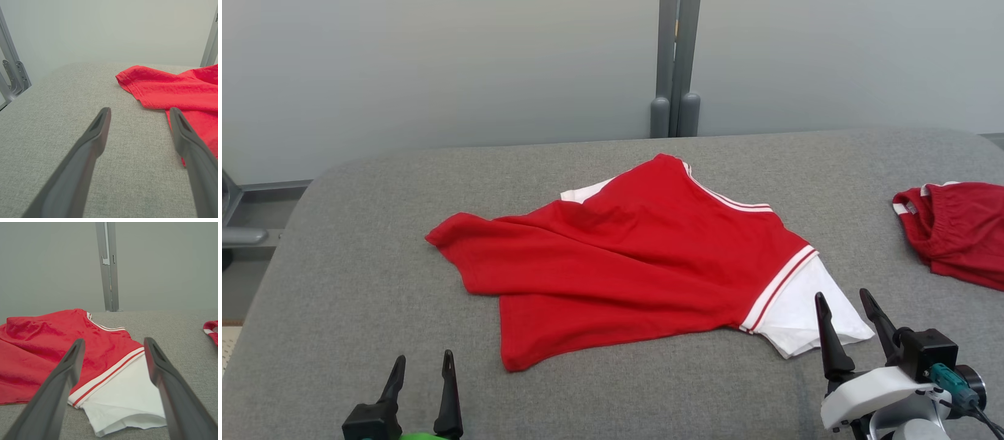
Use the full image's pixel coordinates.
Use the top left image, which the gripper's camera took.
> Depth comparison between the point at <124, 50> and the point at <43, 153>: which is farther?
the point at <124, 50>
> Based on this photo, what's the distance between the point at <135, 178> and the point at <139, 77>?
approximately 20 centimeters
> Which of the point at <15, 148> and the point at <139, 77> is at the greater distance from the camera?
the point at <139, 77>
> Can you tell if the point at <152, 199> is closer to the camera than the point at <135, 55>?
yes
